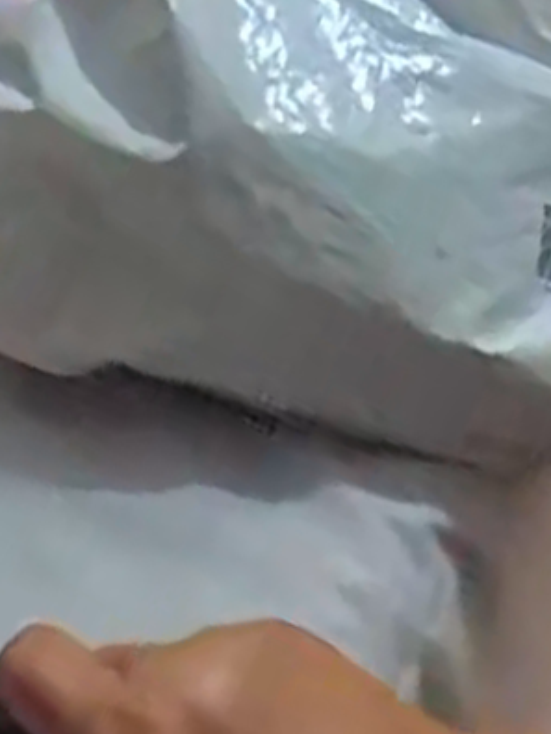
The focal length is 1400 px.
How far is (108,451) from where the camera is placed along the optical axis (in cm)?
46.5

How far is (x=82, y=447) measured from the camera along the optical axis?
18.42 inches

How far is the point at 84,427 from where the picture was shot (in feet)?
1.549

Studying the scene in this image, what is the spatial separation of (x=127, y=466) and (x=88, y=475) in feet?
0.043

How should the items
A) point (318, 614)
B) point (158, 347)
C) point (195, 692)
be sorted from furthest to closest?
point (158, 347) > point (318, 614) > point (195, 692)

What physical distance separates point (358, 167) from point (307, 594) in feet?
0.434

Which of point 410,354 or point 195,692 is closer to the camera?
point 195,692

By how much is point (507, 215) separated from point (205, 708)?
209 millimetres

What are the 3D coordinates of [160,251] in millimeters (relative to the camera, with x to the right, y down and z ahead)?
(-37, -37, 451)

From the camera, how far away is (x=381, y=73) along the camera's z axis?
18.05 inches

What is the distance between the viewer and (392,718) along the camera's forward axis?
1.063 ft

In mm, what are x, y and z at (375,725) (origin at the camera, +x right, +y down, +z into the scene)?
(22, 79, 320)

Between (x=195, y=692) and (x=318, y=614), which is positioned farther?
(x=318, y=614)

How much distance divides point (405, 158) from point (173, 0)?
92 mm

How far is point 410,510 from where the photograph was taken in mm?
446

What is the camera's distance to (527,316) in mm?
455

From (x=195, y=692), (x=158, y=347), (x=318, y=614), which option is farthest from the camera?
(x=158, y=347)

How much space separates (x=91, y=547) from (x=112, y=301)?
3.13 inches

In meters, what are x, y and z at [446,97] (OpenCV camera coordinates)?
(0.057, -0.089, 0.457)

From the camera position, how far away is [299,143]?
1.433 ft

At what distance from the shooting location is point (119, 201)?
1.484ft

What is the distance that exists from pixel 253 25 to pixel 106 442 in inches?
5.75
